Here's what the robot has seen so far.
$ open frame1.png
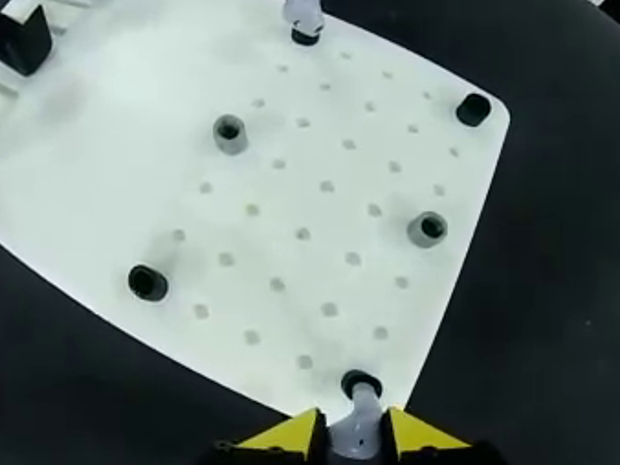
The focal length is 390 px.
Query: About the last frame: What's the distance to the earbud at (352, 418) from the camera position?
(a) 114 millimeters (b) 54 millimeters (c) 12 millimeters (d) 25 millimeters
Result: (a)
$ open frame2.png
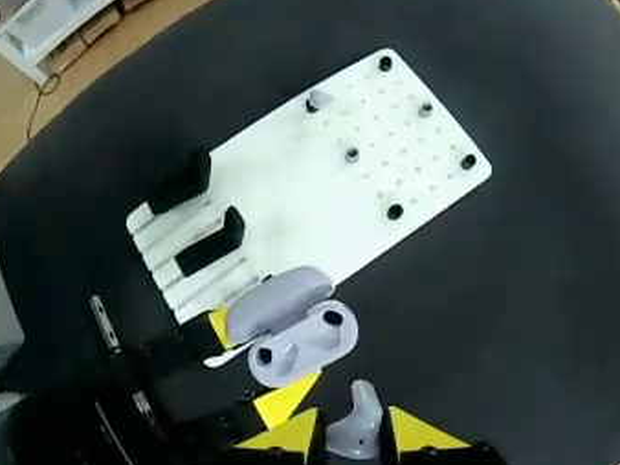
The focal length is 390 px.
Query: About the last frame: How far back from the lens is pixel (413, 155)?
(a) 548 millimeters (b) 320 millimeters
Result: (b)
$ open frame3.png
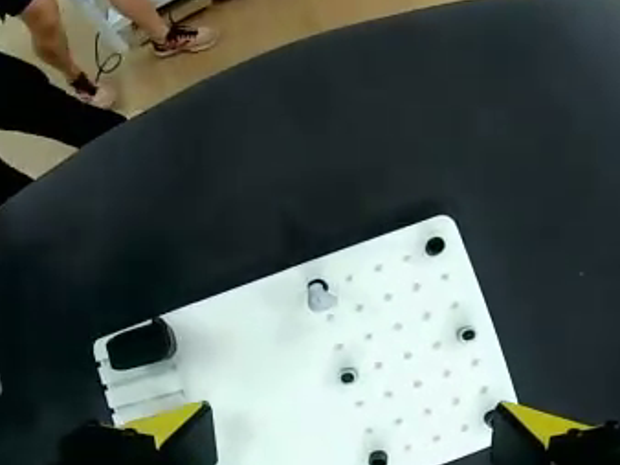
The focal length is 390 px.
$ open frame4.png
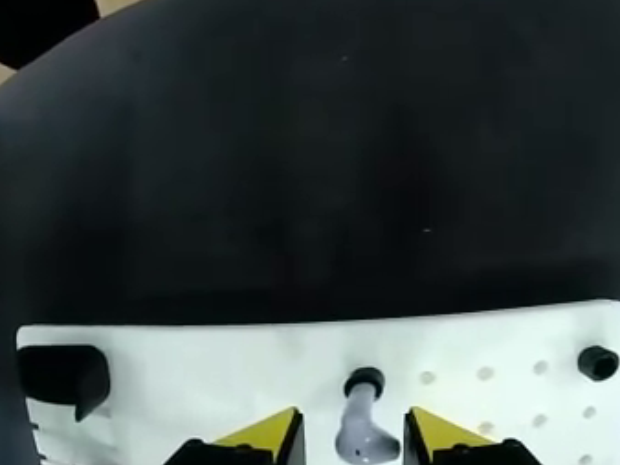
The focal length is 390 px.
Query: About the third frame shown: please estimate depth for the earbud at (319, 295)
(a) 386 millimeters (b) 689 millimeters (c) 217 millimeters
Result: (c)
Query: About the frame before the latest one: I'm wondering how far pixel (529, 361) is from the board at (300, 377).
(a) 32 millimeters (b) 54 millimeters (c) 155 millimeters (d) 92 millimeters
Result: (c)
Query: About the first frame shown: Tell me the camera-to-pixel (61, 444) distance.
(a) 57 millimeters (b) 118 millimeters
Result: (b)
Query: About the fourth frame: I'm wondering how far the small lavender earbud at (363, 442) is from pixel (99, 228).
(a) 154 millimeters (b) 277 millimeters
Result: (a)
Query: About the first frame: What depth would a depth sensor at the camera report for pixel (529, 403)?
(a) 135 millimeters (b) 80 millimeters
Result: (a)
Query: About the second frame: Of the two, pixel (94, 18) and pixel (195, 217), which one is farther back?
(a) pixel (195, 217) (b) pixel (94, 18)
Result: (b)
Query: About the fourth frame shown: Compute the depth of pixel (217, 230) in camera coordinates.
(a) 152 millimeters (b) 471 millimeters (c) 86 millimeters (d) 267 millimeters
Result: (a)
